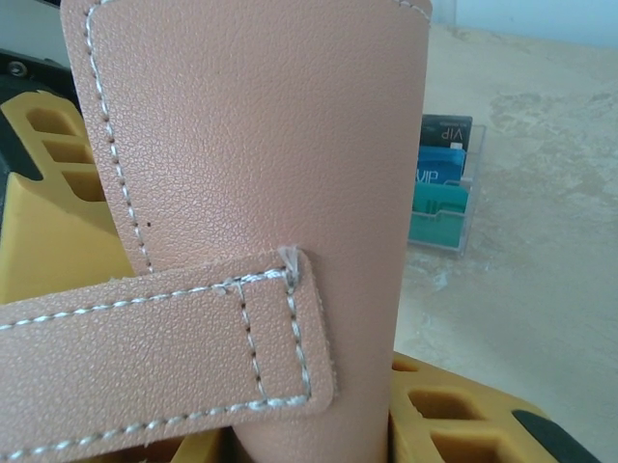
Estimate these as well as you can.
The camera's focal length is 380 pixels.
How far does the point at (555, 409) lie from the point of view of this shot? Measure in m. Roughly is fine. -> Approximately 0.27 meters.
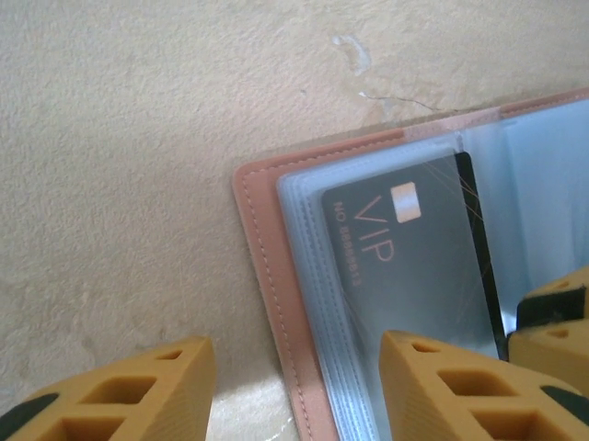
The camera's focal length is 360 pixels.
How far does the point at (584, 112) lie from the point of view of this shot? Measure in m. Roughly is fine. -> Approximately 0.14 meters.
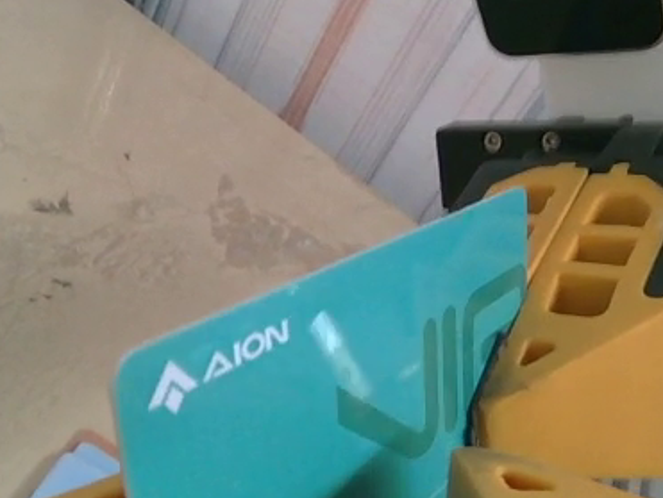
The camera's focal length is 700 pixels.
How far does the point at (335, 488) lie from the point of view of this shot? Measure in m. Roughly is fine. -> Approximately 0.08 meters.
